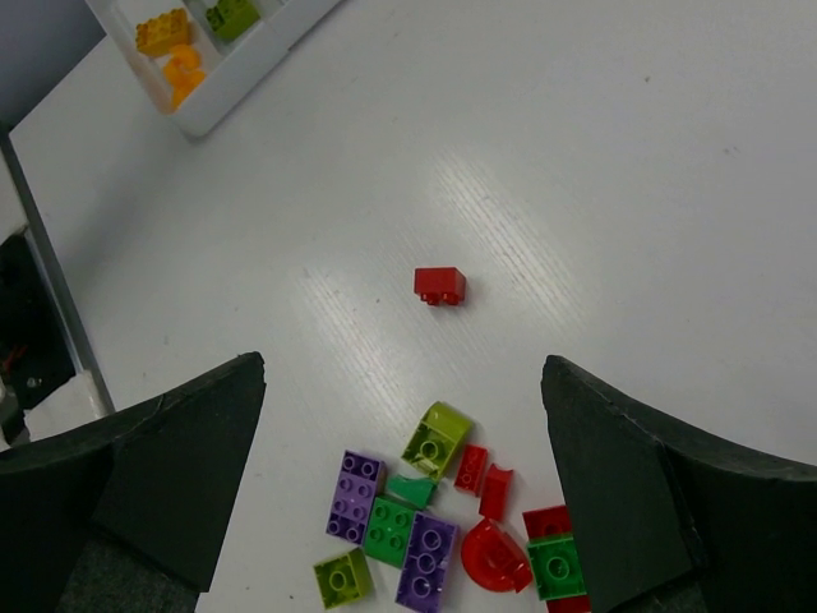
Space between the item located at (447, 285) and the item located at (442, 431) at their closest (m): 0.07
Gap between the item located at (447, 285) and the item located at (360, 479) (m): 0.12
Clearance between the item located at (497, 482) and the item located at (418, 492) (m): 0.03
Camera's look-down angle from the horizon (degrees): 67
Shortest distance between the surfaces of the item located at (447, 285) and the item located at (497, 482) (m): 0.12
